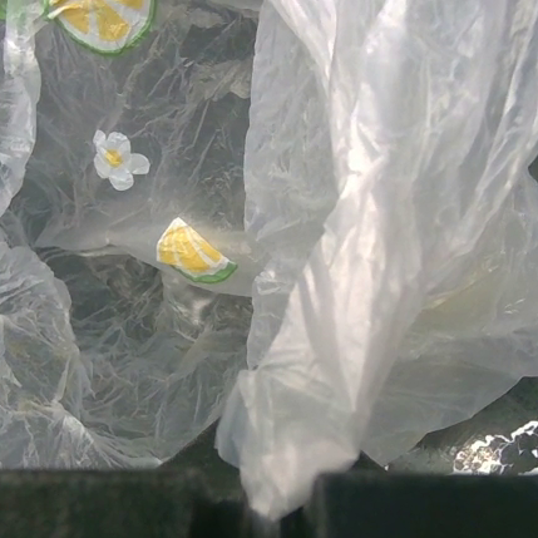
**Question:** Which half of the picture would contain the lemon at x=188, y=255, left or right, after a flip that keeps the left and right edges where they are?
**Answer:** left

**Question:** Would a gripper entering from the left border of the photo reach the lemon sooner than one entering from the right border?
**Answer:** yes

